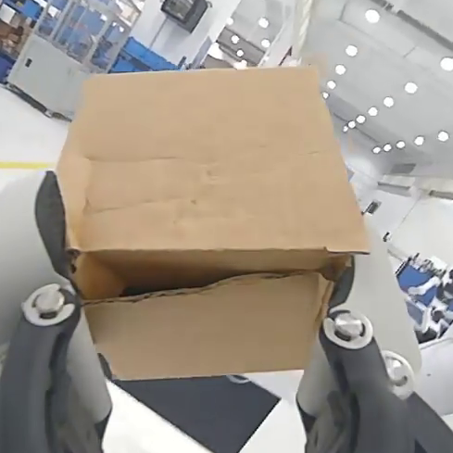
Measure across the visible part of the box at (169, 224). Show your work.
True span ≈ 7.3 cm
Opposite edges: (66, 232), (358, 210)
Span in pixels = sqrt((358 - 66)^2 + (232 - 210)^2) = 293 px
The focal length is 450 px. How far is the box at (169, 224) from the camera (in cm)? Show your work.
Distance from the camera = focal length * true span / span in pixels = 450 * 7.3 / 293 = 11.2 cm
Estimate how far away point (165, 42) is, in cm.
731.0
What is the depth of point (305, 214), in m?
0.110
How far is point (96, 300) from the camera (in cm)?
11.4
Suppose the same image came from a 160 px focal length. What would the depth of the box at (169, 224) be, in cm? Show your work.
Distance from the camera = focal length * true span / span in pixels = 160 * 7.3 / 293 = 4.0 cm
